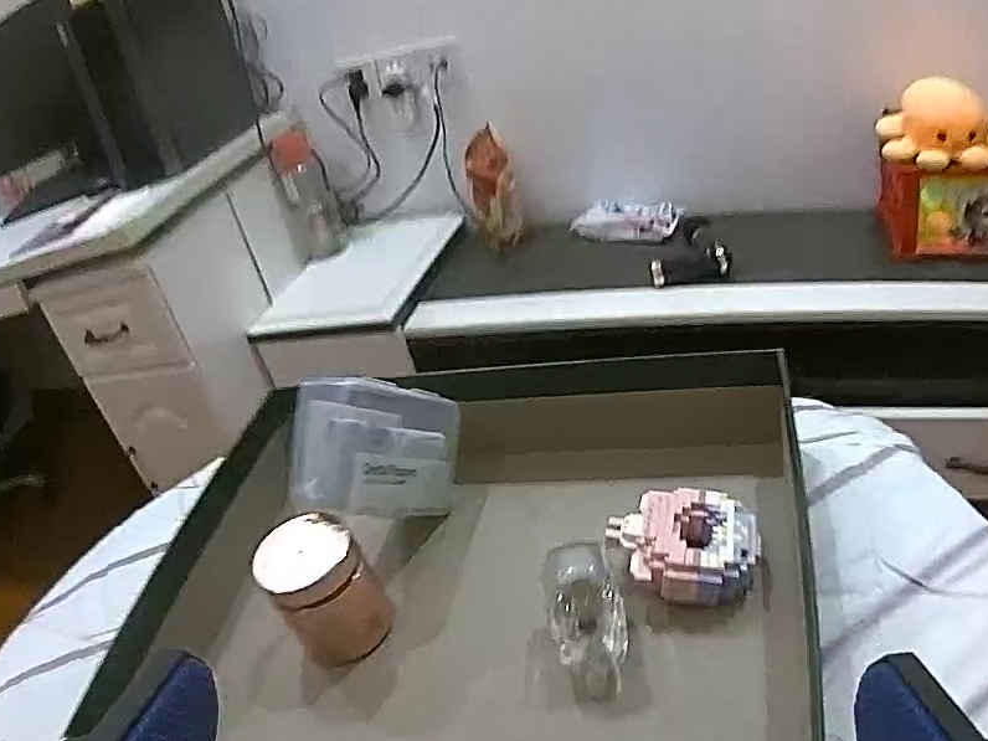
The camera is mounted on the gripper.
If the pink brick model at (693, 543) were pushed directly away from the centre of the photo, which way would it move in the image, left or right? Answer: Right.
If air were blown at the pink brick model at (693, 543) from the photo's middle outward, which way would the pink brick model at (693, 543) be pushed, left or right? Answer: Right.
